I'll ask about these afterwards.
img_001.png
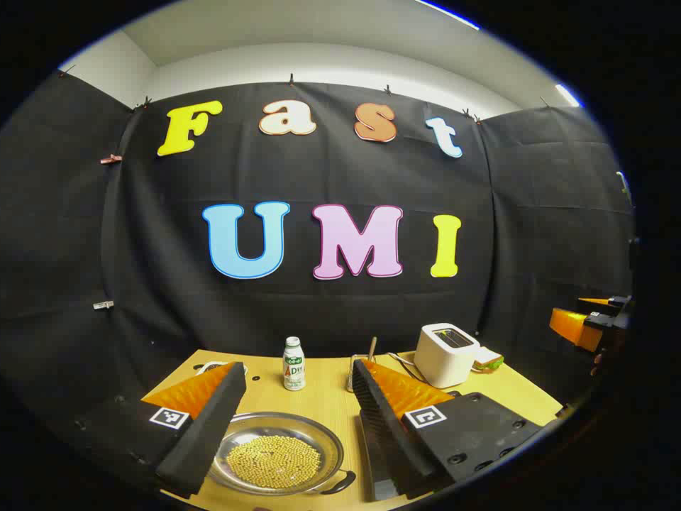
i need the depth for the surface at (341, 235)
Around 32.4 inches.
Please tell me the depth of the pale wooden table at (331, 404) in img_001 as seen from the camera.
It's 19.6 inches away.
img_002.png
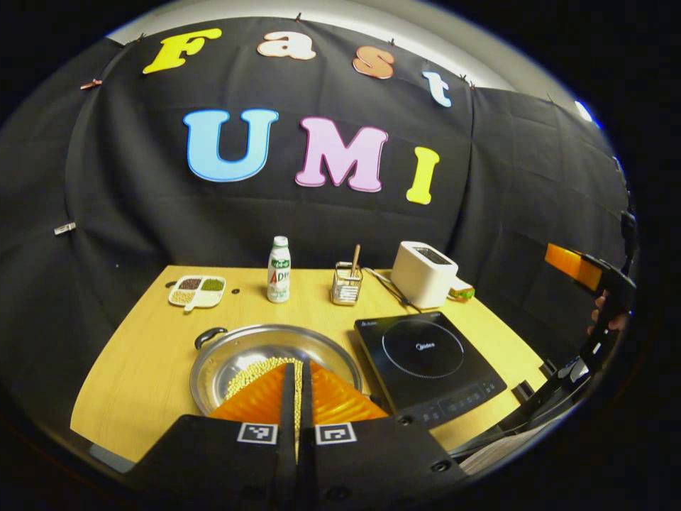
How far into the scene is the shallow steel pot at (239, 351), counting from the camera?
The camera is 14.5 inches from the shallow steel pot at (239, 351).
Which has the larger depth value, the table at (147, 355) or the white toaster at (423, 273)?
the white toaster
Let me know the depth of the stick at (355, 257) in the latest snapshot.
Somewhere near 27.8 inches.
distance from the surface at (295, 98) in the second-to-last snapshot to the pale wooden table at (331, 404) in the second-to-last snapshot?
About 51.0 inches.
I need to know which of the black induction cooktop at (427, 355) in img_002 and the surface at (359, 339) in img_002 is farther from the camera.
The surface at (359, 339) in img_002 is deeper.
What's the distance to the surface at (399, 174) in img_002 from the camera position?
About 33.4 inches from the camera.
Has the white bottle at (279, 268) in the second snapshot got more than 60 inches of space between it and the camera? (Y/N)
N.
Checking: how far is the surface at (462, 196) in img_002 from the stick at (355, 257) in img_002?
They're about 27.9 inches apart.
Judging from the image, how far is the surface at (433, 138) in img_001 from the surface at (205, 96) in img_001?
~42.8 inches
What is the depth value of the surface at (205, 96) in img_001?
27.1 inches from the camera.
